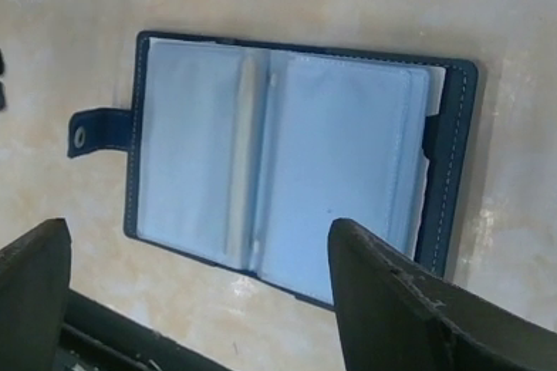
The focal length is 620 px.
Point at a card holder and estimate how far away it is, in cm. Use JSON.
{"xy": [283, 138], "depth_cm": 25.2}
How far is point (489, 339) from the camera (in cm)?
7.7
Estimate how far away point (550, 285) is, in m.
0.209
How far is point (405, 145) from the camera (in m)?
0.223
